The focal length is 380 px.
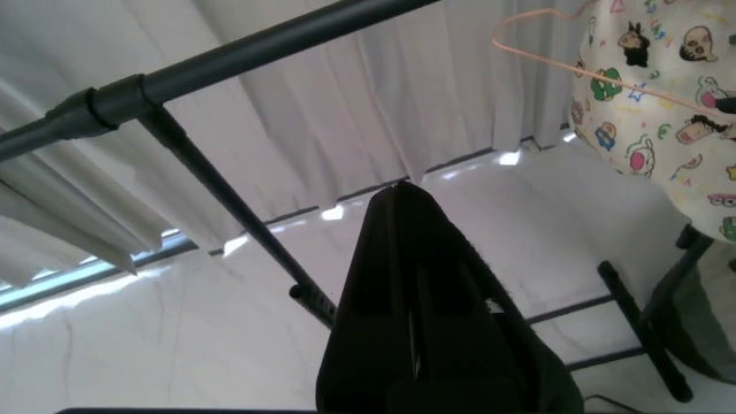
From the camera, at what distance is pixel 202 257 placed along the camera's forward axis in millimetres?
1734

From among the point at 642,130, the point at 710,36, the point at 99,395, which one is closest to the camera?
the point at 710,36

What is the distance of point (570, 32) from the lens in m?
1.221

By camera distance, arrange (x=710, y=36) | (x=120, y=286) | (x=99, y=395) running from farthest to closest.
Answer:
1. (x=120, y=286)
2. (x=99, y=395)
3. (x=710, y=36)

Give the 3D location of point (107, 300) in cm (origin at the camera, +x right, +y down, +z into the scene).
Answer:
(-122.1, 42.8, 173.8)

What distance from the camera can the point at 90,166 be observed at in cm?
133.1

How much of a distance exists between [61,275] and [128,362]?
65.9 centimetres

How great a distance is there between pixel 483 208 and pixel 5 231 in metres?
1.945

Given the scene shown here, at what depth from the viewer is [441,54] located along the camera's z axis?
4.214 feet

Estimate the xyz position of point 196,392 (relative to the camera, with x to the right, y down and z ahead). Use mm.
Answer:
(-630, 676, 1367)

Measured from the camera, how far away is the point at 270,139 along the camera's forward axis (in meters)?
1.363

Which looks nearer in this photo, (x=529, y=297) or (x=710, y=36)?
(x=710, y=36)

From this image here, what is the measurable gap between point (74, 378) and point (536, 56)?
219.0 centimetres

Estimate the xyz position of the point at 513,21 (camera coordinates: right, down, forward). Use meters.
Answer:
(0.482, -0.621, 1.216)

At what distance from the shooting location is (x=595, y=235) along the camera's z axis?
130.0cm

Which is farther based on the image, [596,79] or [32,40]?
[32,40]

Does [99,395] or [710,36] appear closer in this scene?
[710,36]

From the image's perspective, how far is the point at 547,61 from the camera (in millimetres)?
1240

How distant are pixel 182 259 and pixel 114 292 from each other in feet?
1.196

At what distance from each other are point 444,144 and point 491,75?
332 millimetres

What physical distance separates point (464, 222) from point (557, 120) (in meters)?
0.552

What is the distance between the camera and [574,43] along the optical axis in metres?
1.234

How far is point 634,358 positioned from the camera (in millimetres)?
1066
